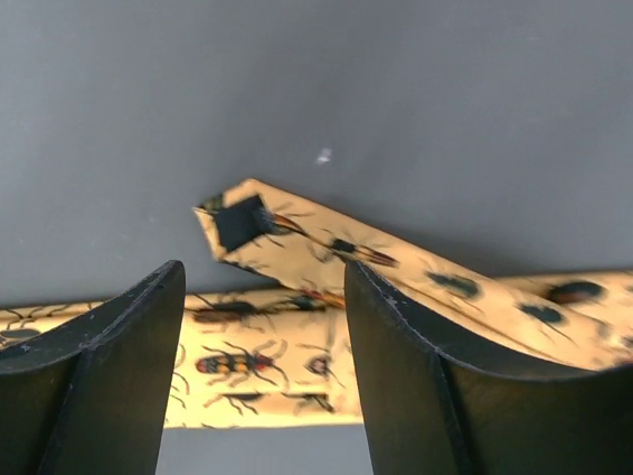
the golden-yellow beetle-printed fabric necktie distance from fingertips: 1.7 inches.
